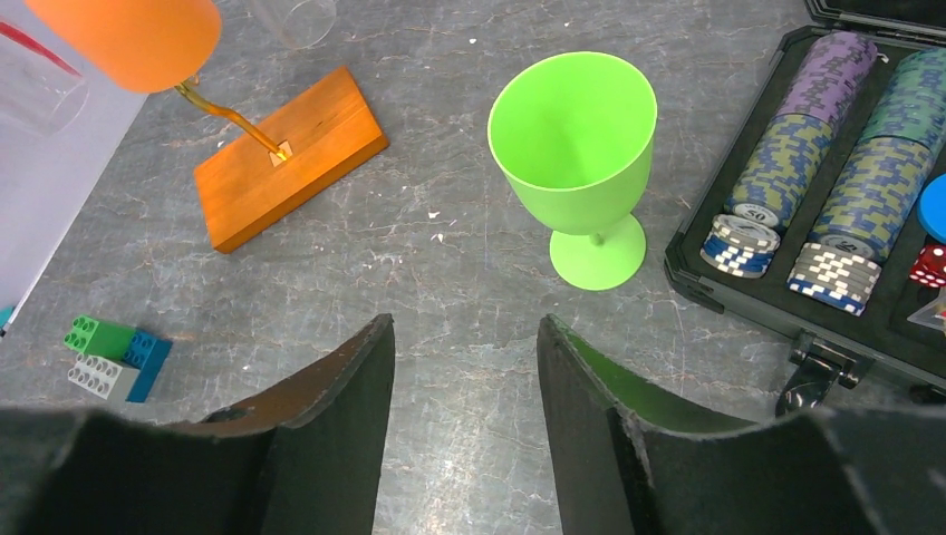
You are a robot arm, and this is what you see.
The axial distance from the jaws to the green cup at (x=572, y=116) is 17 centimetres.
Compared with the fingertips, the green cup sits off to the side by 6 centimetres to the right.
